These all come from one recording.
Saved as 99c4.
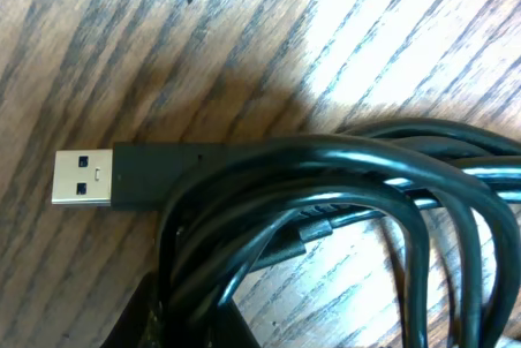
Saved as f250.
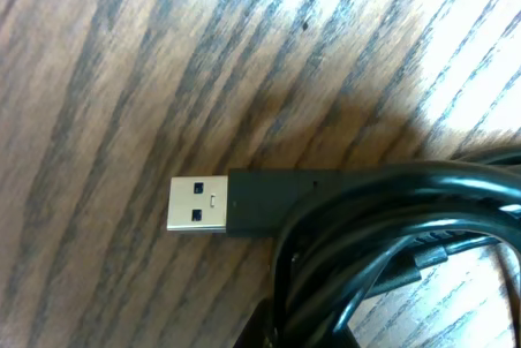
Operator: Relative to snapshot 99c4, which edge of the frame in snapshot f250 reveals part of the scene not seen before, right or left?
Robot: left
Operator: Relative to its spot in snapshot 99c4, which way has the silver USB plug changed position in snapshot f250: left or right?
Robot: right
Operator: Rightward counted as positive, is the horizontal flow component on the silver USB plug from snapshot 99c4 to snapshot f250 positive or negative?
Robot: positive
